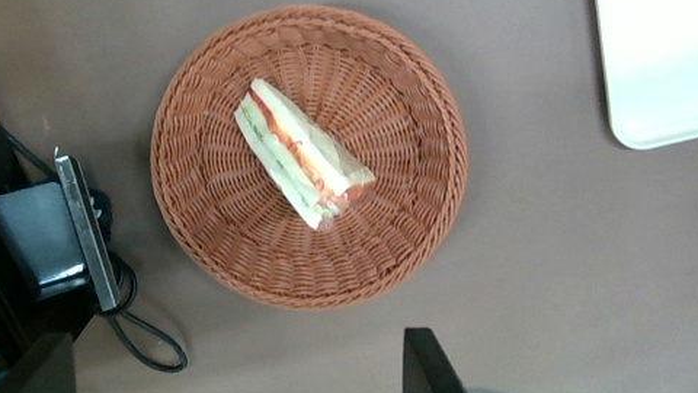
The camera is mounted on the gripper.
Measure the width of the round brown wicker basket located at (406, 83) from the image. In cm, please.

29.4

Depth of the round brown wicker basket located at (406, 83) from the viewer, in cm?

52.6

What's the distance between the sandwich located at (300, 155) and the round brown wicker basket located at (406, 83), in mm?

126

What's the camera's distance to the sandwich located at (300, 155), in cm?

48.3

